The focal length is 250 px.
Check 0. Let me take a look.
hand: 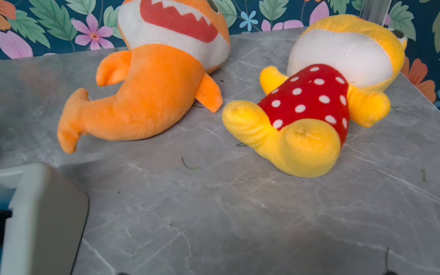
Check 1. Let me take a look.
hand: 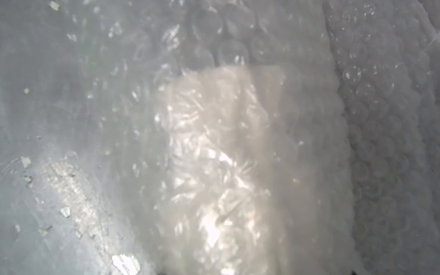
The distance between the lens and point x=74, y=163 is 12 cm.
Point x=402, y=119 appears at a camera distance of 12 cm.
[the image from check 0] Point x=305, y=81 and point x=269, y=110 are 4 cm apart.
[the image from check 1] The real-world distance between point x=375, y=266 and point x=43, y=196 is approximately 16 cm.
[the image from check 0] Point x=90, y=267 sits 19 cm from the camera.
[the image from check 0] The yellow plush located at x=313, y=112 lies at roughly 18 cm from the camera.
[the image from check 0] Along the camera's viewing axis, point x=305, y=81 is 20 cm out.
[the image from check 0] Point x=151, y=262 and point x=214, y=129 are 13 cm apart.
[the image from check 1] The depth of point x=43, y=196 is 12 cm.
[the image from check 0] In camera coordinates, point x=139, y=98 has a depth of 24 cm.
